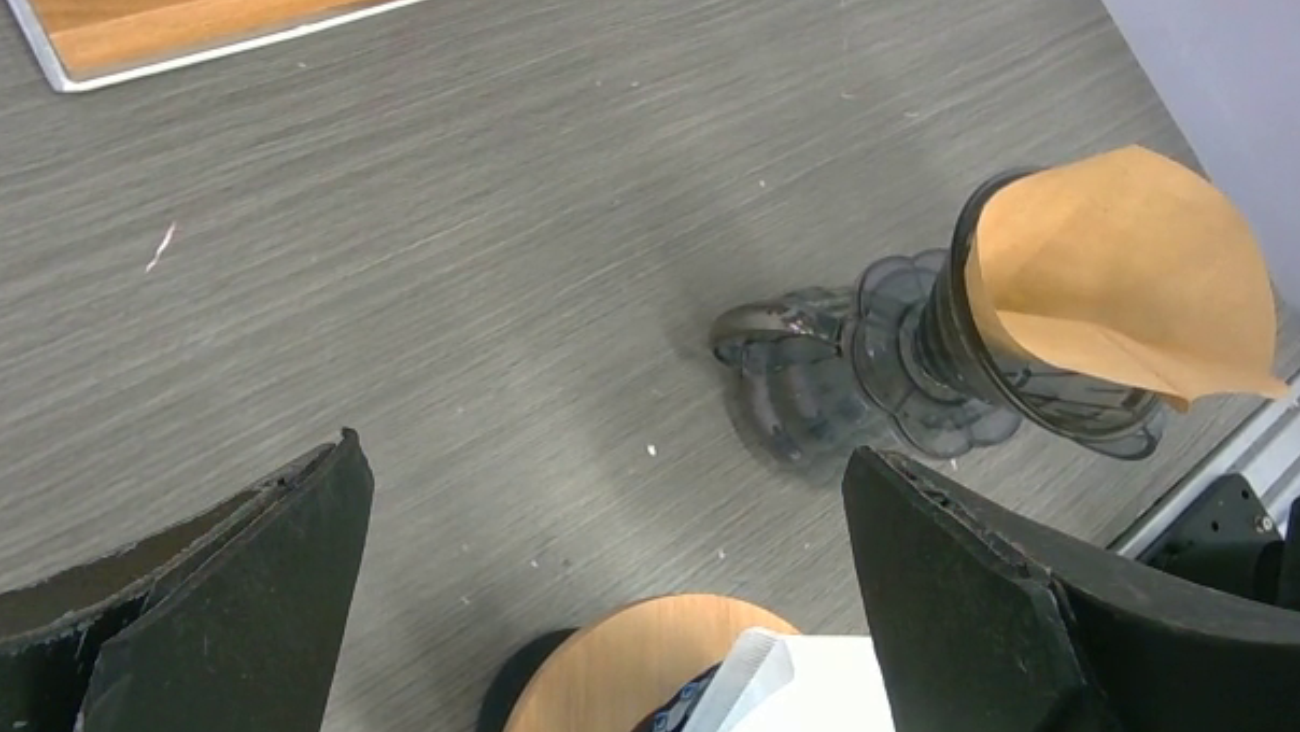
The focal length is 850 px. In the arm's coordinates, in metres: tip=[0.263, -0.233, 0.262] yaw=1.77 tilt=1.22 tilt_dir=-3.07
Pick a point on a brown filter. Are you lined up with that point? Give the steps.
Brown filter: pixel (1118, 272)
Going straight down, the gripper lands at: (426, 572)
Gap right in the image ≈ 0.207 m
Gap up in the image ≈ 0.095 m
Image right, in the arm's axes = (cos(yaw), sin(yaw)) = (cos(1.77), sin(1.77)) = (-0.198, 0.980)
Image up, in the arm's axes = (-sin(yaw), cos(yaw)) = (-0.980, -0.198)
Move = gap right * image right + gap up * image up = 0.207 * (-0.198, 0.980) + 0.095 * (-0.980, -0.198) = (-0.134, 0.184) m
Goal = tip + move = (0.263, -0.233) + (-0.134, 0.184) = (0.129, -0.049) m
Length of the move = sqrt((-0.134)^2 + 0.184^2) = 0.228 m
Lined up (within 0.02 m)? 0.228 >= 0.02, so no
